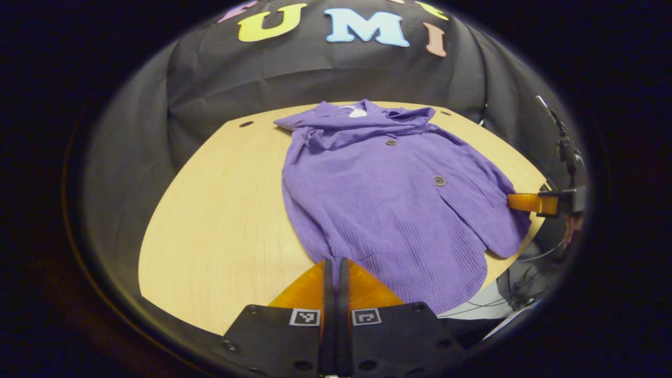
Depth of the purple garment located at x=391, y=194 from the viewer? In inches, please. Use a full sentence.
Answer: Relative to the camera, the purple garment located at x=391, y=194 sits at a depth of 9.0 in.
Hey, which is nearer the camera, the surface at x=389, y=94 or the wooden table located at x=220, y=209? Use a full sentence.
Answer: When the surface at x=389, y=94 and the wooden table located at x=220, y=209 are compared by distance to the camera, the closer is the wooden table located at x=220, y=209.
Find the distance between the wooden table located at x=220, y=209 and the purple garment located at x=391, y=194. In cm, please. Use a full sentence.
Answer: The Euclidean distance from the wooden table located at x=220, y=209 to the purple garment located at x=391, y=194 measures 26.3 cm.
